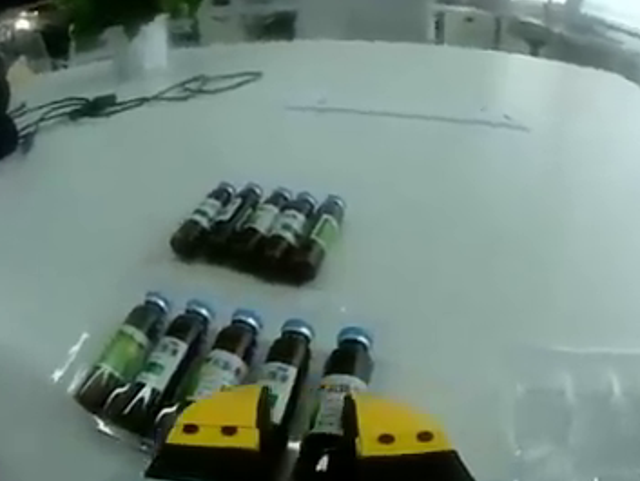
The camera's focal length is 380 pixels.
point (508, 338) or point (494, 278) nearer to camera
point (508, 338)

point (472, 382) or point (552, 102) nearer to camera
point (472, 382)

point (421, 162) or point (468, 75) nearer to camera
point (421, 162)

